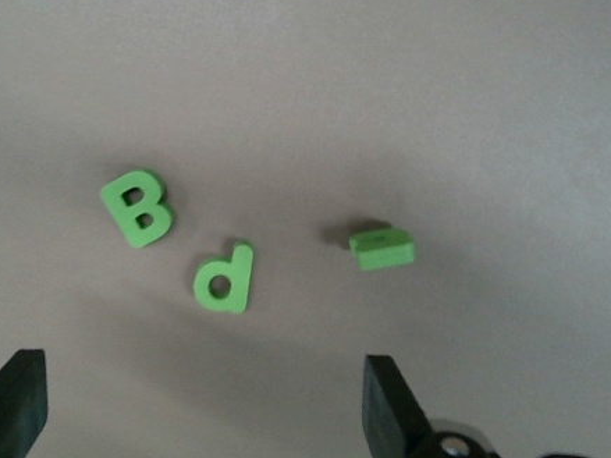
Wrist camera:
Ignore everything else; how wide is the small green letter at pixel (144, 219)?
To grasp the small green letter at pixel (144, 219), the gripper must open about 0.9 inches.
So how far away from us is the small green letter at pixel (144, 219) in this picture?
From the viewpoint of this photo, the small green letter at pixel (144, 219) is 9.5 inches away.
